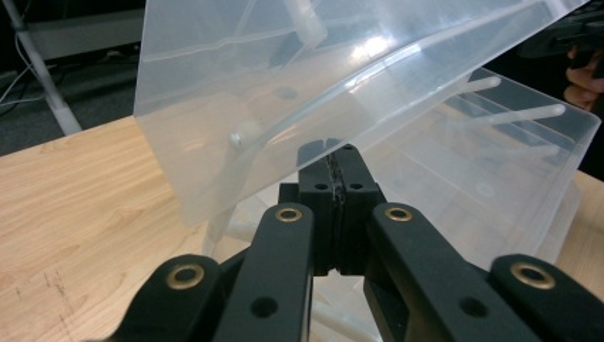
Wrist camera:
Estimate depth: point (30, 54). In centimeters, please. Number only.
126.4
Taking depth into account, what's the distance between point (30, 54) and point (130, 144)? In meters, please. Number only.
1.299
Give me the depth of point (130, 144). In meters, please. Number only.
0.421
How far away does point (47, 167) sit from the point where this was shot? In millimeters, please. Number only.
375
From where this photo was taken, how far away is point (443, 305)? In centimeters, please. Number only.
5.1
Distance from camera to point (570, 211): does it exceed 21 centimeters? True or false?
True.
